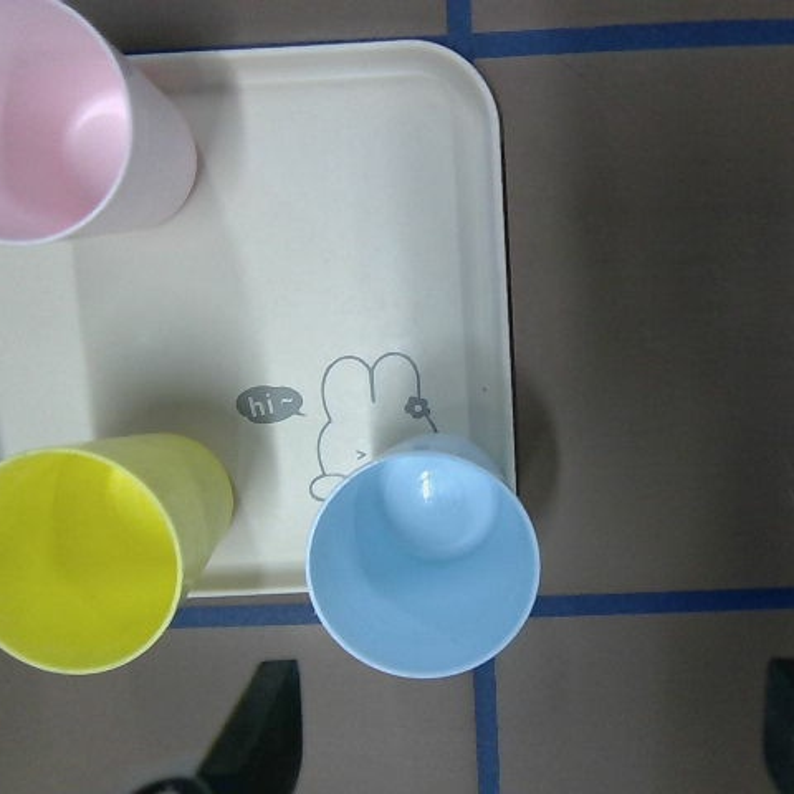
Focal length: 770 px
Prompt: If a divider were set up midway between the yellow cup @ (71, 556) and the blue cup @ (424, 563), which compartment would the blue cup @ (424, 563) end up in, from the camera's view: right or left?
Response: right

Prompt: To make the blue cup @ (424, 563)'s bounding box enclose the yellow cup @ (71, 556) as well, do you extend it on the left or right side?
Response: left

